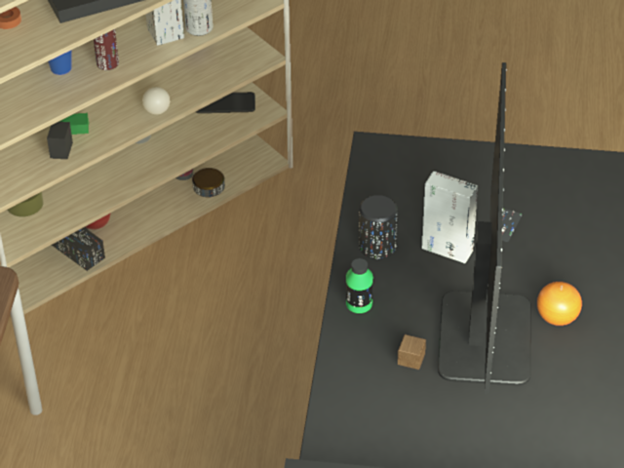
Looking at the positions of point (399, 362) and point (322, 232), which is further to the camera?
point (322, 232)

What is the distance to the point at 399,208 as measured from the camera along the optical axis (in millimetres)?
3434

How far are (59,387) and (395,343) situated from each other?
45.09 inches

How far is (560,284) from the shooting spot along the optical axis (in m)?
3.181

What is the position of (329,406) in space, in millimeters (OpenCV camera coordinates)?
(31, 311, 3076)

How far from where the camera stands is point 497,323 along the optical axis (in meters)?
3.199

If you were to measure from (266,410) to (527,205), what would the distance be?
35.25 inches

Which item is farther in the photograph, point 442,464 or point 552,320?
point 552,320

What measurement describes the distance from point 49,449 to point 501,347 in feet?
4.070

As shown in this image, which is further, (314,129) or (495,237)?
(314,129)

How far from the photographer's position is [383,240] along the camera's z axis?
3.294m

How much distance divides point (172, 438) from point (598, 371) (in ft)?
3.872

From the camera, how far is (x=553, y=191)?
346.3 cm

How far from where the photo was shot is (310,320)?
4171 mm

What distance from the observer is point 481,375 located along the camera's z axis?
3109mm

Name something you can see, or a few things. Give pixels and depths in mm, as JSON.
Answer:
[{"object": "box", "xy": [449, 216], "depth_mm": 3257}, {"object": "can", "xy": [377, 226], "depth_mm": 3265}]

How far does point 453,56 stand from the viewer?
4.881 meters

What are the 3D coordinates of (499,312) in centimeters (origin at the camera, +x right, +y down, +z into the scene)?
(35.4, 14.8, 321.8)
